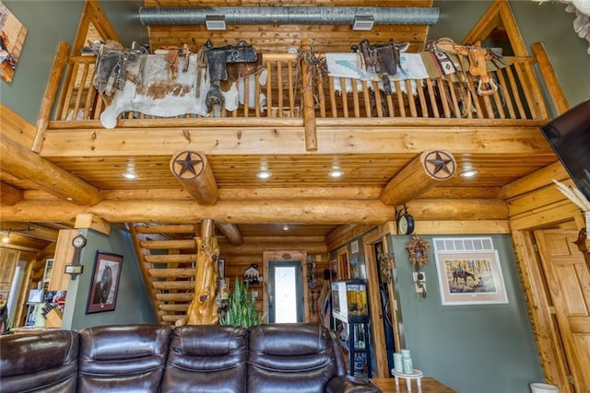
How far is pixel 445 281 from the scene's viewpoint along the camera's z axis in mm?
3865

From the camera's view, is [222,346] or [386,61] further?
[386,61]

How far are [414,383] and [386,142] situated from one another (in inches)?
93.8

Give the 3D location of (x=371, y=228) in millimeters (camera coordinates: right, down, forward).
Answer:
(1214, 509, 4688)

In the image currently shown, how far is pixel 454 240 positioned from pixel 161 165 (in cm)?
383

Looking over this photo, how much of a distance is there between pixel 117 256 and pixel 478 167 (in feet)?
16.4

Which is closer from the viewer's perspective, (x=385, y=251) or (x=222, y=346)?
(x=222, y=346)

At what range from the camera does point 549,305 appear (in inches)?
141

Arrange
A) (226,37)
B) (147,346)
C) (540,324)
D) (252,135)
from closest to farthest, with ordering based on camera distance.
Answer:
(147,346), (252,135), (540,324), (226,37)

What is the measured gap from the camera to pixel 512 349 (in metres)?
3.68

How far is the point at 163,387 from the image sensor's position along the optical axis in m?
2.27

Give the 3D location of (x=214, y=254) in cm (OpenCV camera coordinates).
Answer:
(-108, 78, 398)

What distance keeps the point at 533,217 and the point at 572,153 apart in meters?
1.41

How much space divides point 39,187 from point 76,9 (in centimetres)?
213

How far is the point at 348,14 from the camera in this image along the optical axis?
447 centimetres

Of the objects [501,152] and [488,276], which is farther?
[488,276]

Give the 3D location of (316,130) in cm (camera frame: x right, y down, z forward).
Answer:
(21, -66, 295)

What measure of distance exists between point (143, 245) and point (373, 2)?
208 inches

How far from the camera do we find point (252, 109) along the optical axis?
4.98m

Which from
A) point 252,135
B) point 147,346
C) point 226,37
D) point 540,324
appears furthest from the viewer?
point 226,37

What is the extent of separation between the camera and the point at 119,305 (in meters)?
4.46

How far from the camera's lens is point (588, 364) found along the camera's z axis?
3.25m

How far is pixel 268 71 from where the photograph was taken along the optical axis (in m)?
3.18
